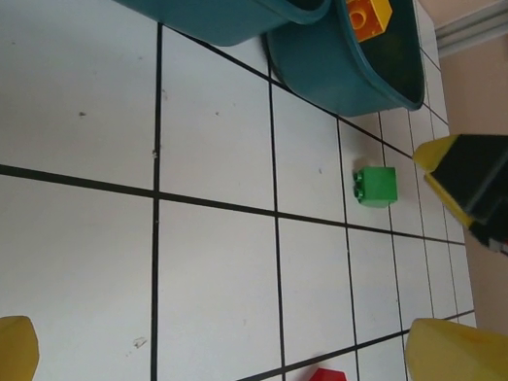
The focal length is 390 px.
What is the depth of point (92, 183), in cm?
17.1
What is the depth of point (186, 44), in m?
0.226
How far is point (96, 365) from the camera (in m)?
0.159
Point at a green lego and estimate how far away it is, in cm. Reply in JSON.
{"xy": [374, 182], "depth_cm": 34.3}
